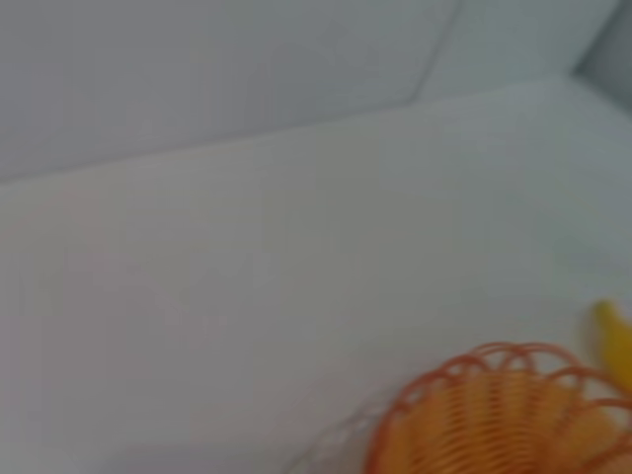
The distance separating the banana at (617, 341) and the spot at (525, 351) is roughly 8.8 cm.
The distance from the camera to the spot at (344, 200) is 45.2 cm.
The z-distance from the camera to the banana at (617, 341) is 41.5 cm.
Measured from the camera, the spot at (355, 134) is 53.2 cm away.
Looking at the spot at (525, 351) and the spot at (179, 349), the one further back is the spot at (525, 351).
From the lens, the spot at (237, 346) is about 32.0 cm away.
